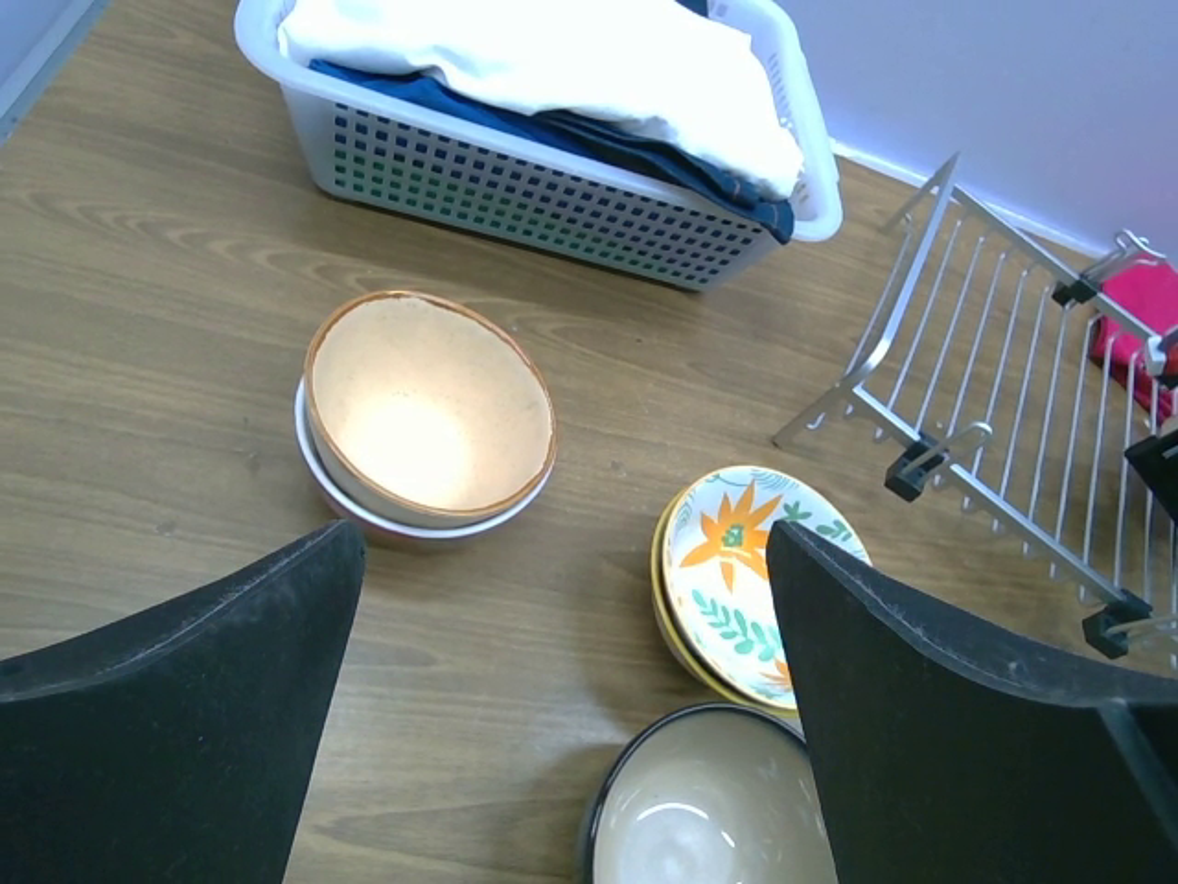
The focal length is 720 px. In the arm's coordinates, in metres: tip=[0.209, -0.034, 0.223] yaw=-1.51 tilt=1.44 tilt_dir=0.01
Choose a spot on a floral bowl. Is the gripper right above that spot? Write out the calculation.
Floral bowl: pixel (722, 520)
Where the gripper would land: (412, 729)
Offset right in the image ~ 0.144 m
Offset up in the image ~ 0.107 m
Image right, in the arm's axes = (cos(yaw), sin(yaw)) = (cos(-1.51), sin(-1.51)) = (0.061, -0.998)
Image up, in the arm's axes = (-sin(yaw), cos(yaw)) = (0.998, 0.061)
Move = offset right * image right + offset up * image up = 0.144 * (0.061, -0.998) + 0.107 * (0.998, 0.061) = (0.116, -0.137) m
New position = tip + move = (0.209, -0.034) + (0.116, -0.137) = (0.325, -0.171) m
Distance to move = sqrt(0.116**2 + (-0.137)**2) = 0.180 m
Lined up (within 0.02 m)? 0.180 >= 0.02, so no
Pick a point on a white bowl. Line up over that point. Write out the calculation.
White bowl: pixel (391, 529)
Where the gripper would land: (412, 729)
Offset right in the image ~ -0.026 m
Offset up in the image ~ 0.064 m
Image right, in the arm's axes = (cos(yaw), sin(yaw)) = (cos(-1.51), sin(-1.51)) = (0.061, -0.998)
Image up, in the arm's axes = (-sin(yaw), cos(yaw)) = (0.998, 0.061)
Move = offset right * image right + offset up * image up = -0.026 * (0.061, -0.998) + 0.064 * (0.998, 0.061) = (0.062, 0.030) m
New position = tip + move = (0.209, -0.034) + (0.062, 0.030) = (0.271, -0.004) m
Distance to move = sqrt(0.062**2 + 0.030**2) = 0.069 m
Lined up before the move (within 0.02 m)? 0.069 >= 0.02, so no
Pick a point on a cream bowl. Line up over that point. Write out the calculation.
Cream bowl: pixel (431, 418)
Where the gripper would land: (412, 729)
Offset right in the image ~ -0.014 m, after correcting for the viewing angle (in raw pixels, the point is right of the landing spot)
Offset up in the image ~ 0.140 m
Image right, in the arm's axes = (cos(yaw), sin(yaw)) = (cos(-1.51), sin(-1.51)) = (0.061, -0.998)
Image up, in the arm's axes = (-sin(yaw), cos(yaw)) = (0.998, 0.061)
Move = offset right * image right + offset up * image up = -0.014 * (0.061, -0.998) + 0.140 * (0.998, 0.061) = (0.139, 0.023) m
New position = tip + move = (0.209, -0.034) + (0.139, 0.023) = (0.348, -0.011) m
Distance to move = sqrt(0.139**2 + 0.023**2) = 0.141 m
Lined up before the move (within 0.02 m)? 0.141 >= 0.02, so no
